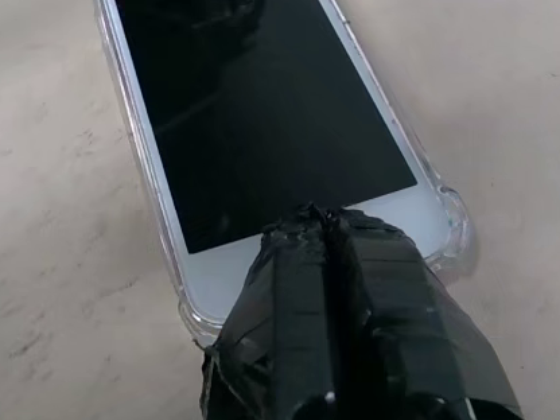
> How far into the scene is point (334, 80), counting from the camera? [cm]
12.4
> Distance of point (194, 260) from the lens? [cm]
10.8
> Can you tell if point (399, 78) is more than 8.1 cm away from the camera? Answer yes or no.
yes
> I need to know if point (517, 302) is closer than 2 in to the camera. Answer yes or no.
no
